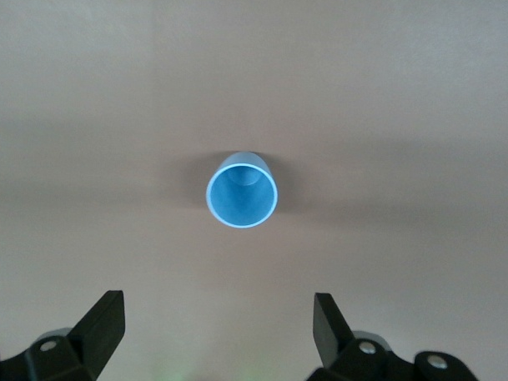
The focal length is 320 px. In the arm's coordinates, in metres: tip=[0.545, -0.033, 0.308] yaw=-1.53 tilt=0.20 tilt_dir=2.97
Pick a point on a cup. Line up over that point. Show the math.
Cup: at (241, 189)
Going straight down, the gripper lands at: (241, 159)
Offset right in the image ≈ -0.001 m
Offset up in the image ≈ -0.041 m
Image right, in the arm's axes = (cos(yaw), sin(yaw)) = (cos(-1.53), sin(-1.53)) = (0.041, -0.999)
Image up, in the arm's axes = (-sin(yaw), cos(yaw)) = (0.999, 0.041)
Move = offset right × image right + offset up × image up = -0.001 × (0.041, -0.999) + (-0.041) × (0.999, 0.041) = (-0.041, -0.001) m
Target = tip + move = (0.545, -0.033) + (-0.041, -0.001) = (0.504, -0.034) m
Length of the move = √((-0.041)² + (-0.001)²) = 0.041 m
Lined up before the move (within 0.02 m)? 0.041 ≥ 0.02, so no
